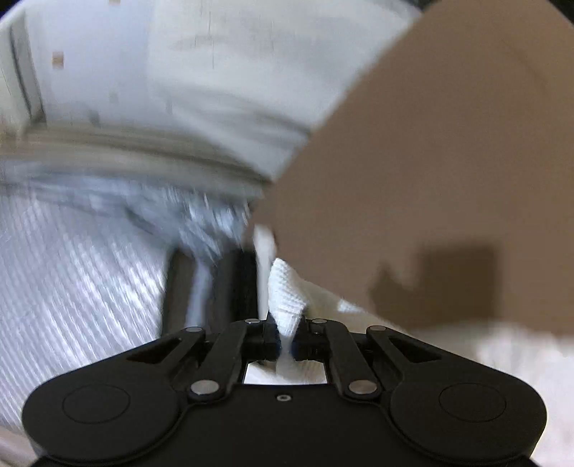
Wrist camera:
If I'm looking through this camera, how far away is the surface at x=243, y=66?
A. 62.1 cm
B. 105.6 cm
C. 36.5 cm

A.

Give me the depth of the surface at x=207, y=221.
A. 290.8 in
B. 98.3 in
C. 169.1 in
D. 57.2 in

D.

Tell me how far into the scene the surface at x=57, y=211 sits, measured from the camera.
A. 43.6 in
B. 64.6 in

A.

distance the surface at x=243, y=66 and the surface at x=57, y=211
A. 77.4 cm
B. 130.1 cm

B.

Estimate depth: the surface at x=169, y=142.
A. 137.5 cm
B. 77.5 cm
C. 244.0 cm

A.

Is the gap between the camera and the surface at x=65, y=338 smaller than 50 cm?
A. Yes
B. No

B.

